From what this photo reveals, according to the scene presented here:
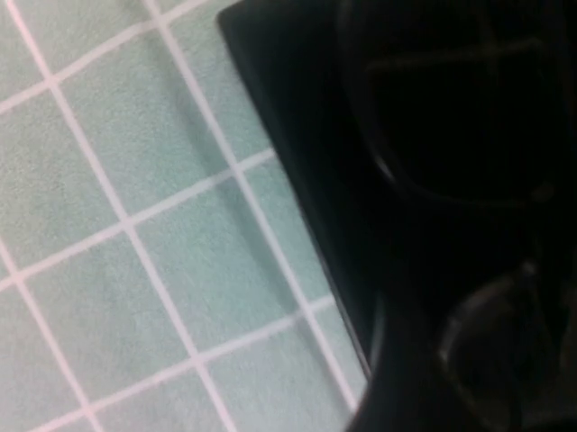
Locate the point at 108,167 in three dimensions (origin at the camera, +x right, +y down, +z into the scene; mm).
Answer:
(-52, -16, 165)

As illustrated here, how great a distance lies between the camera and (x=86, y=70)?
162mm

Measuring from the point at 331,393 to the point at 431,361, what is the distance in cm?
9.0

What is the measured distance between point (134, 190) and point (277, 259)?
4.8 centimetres

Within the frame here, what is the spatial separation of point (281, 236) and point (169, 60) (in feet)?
0.202

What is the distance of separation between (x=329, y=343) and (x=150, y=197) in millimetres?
70

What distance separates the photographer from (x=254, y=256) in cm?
16.4

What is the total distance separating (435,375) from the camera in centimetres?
7.9

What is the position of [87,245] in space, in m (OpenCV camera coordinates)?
(-0.059, 0.007, 0.168)

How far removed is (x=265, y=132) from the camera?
0.526 feet

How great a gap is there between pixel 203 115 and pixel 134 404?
93mm

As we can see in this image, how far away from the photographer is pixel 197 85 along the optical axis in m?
0.160

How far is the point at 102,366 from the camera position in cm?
17.2

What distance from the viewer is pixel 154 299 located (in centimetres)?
16.8

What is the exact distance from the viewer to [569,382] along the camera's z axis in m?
0.130

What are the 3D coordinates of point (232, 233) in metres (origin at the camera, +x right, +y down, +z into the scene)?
(-0.015, 0.004, 0.164)

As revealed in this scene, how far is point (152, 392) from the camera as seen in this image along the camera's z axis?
0.562 feet

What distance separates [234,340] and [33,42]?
0.108m
